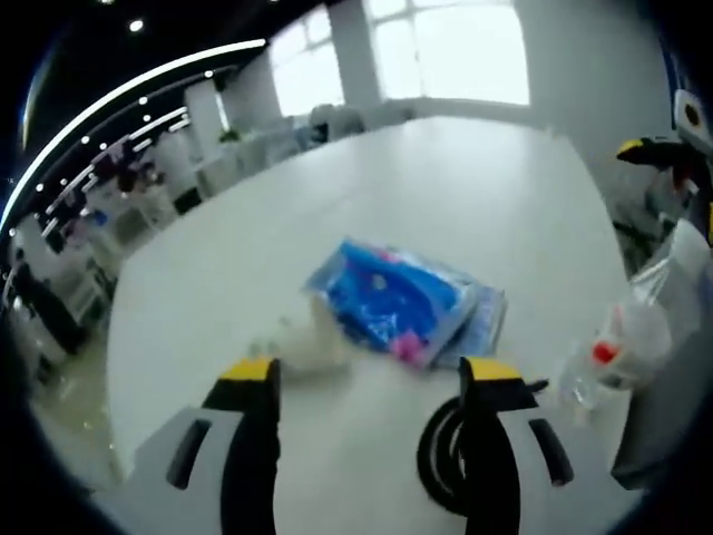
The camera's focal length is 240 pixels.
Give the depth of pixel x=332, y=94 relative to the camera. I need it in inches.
The depth is 111.9 inches.
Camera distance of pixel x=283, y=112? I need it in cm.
It's 364.8 centimeters away.
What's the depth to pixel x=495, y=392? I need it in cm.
7.3 centimeters.
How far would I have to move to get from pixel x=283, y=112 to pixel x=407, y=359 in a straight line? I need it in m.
About 4.819 meters.
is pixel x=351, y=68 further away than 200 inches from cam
no
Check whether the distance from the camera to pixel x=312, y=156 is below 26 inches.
no
